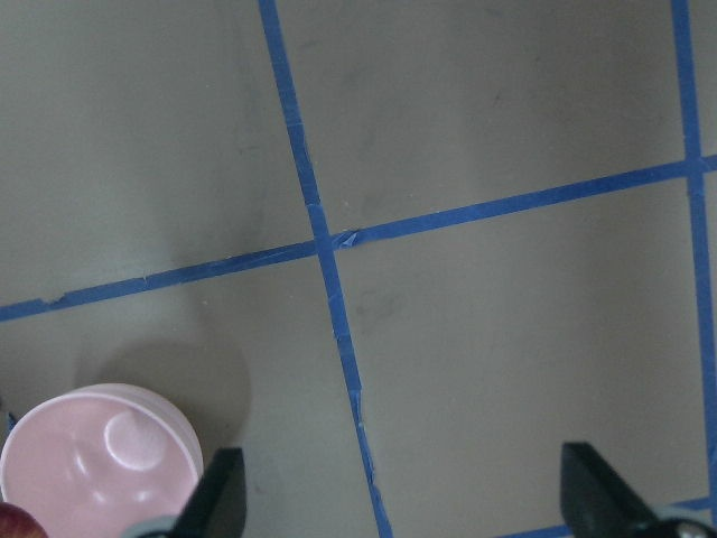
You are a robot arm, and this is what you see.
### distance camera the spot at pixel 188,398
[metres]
I'd estimate 0.358 m.

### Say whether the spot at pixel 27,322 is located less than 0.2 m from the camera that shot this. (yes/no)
no

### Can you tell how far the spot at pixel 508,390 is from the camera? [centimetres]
Somewhere near 35.4 cm.

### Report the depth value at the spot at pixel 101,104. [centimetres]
Depth: 31.8 cm.

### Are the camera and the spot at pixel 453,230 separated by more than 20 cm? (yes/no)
yes

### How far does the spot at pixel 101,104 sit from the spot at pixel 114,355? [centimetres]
It comes to 16.3 cm.

